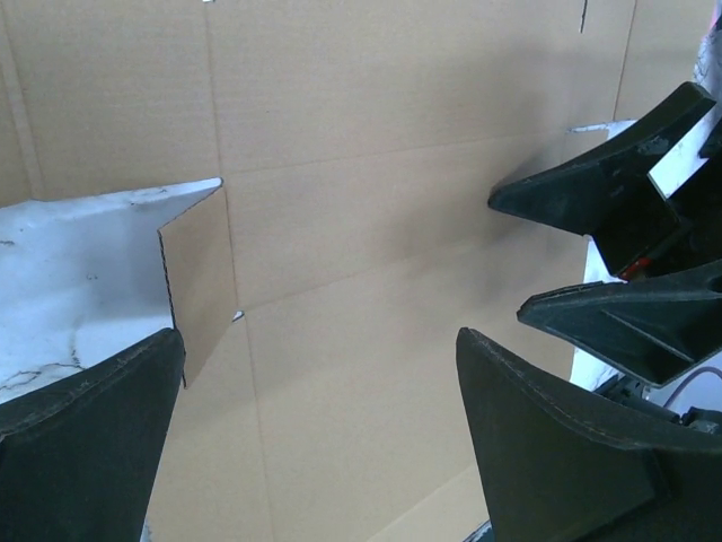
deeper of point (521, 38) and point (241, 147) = point (521, 38)
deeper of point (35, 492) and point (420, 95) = point (420, 95)
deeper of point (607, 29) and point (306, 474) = point (607, 29)
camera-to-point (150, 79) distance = 16.1 centimeters
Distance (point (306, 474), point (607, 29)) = 35.1 centimeters
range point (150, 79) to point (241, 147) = 4.1 centimeters
